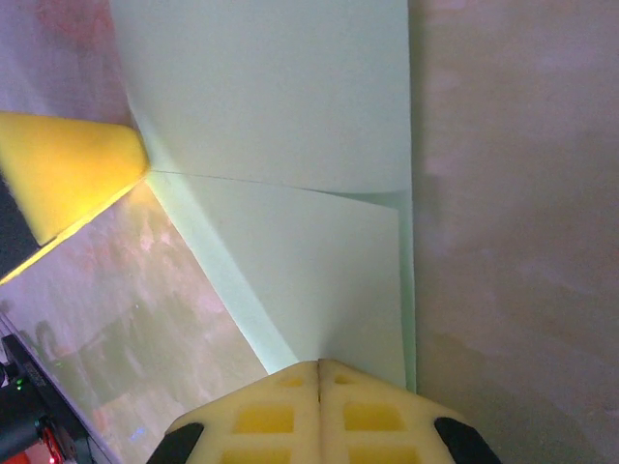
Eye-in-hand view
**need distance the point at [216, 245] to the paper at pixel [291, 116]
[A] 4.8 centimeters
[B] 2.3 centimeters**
A

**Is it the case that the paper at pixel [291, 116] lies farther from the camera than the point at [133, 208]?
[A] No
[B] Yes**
A

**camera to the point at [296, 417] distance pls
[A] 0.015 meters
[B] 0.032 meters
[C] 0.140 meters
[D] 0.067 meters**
D

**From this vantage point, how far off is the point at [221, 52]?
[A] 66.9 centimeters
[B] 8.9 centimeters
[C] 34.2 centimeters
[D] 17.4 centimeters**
B

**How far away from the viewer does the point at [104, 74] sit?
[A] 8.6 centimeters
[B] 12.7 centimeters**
B

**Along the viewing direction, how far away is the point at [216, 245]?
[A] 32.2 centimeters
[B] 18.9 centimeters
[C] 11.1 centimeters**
C

